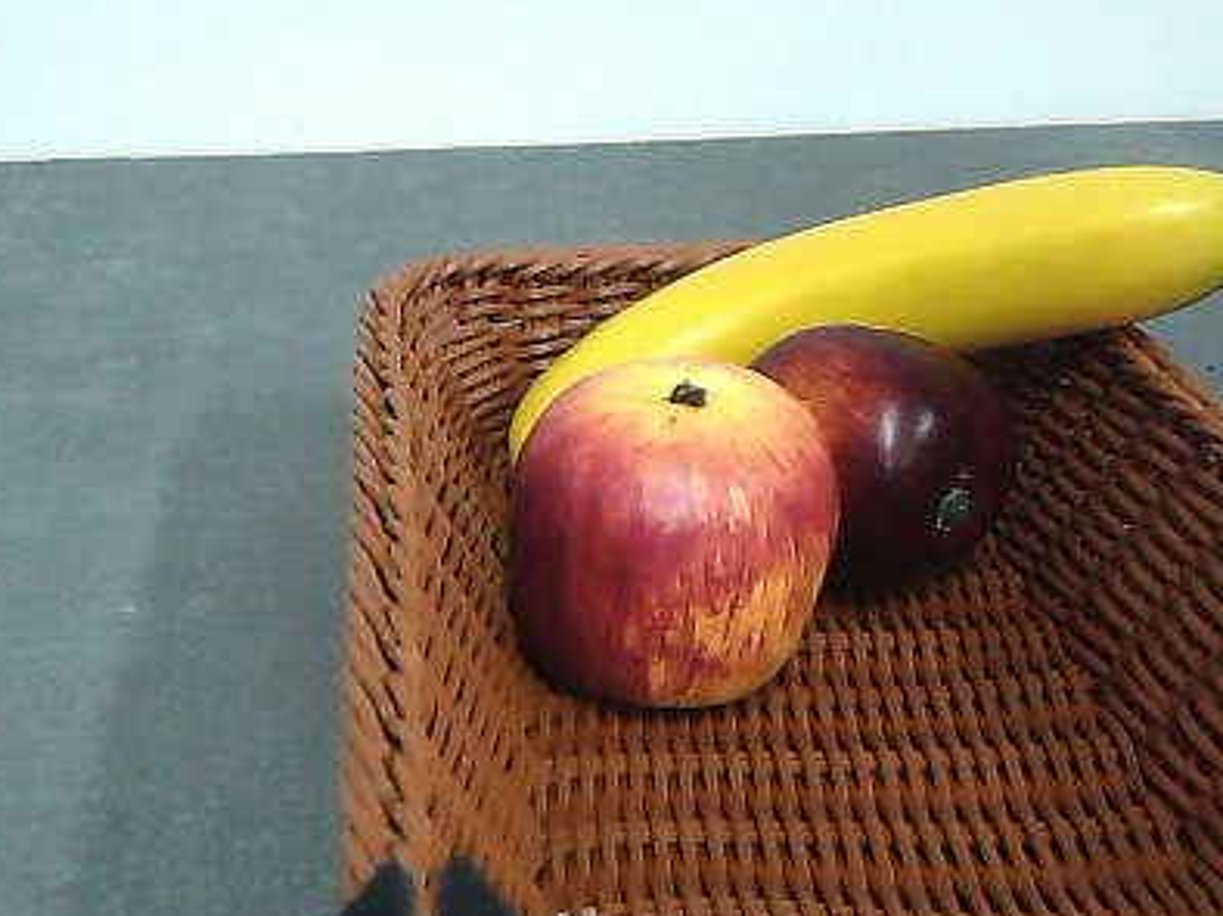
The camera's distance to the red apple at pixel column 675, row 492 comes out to 0.28m.
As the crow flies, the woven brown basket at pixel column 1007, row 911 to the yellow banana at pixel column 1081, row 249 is 0.16m.
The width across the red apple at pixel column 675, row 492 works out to 0.07m.
